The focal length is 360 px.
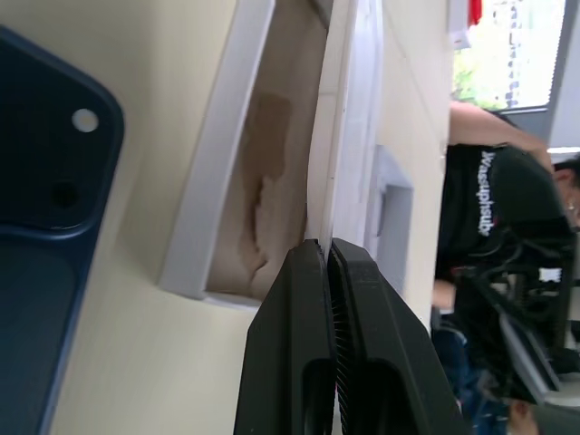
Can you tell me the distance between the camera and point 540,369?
162 millimetres

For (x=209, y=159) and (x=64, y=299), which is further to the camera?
(x=209, y=159)

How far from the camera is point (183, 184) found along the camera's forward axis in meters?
0.131

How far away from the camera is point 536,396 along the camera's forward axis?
0.528ft

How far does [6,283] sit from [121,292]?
0.036 meters

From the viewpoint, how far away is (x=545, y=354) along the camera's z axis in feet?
0.536

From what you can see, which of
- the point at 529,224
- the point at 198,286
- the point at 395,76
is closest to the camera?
the point at 198,286

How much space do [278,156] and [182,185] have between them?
0.178 feet

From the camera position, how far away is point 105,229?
0.356ft

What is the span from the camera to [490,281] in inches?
7.42

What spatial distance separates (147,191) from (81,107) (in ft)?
0.114

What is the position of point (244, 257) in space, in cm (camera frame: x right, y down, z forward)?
(-2.0, 1.7, 15.6)

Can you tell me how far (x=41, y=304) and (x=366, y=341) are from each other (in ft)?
0.262

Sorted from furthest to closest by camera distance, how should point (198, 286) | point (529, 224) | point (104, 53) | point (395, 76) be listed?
1. point (395, 76)
2. point (529, 224)
3. point (198, 286)
4. point (104, 53)

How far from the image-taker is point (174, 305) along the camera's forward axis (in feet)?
0.432

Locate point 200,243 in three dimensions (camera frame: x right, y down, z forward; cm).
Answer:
(-3.4, 0.9, 13.6)

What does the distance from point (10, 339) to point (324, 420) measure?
0.075 meters

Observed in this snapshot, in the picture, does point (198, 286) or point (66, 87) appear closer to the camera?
point (66, 87)

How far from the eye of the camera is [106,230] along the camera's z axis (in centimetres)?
10.9

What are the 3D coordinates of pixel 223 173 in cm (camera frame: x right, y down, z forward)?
(-2.6, -1.8, 13.9)

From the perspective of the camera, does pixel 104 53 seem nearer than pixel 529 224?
Yes

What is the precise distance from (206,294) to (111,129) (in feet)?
0.217

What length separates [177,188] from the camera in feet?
0.425
